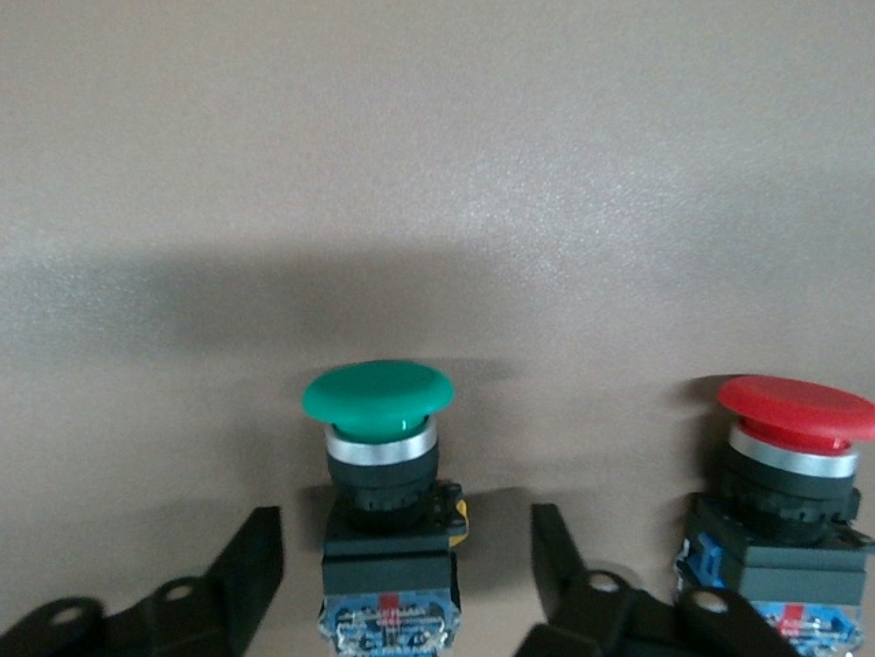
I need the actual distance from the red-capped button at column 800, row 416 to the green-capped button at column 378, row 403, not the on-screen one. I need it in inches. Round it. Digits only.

4

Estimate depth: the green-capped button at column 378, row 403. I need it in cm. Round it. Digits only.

13

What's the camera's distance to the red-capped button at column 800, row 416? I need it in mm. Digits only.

129

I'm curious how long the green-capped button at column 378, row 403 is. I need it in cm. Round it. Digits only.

4

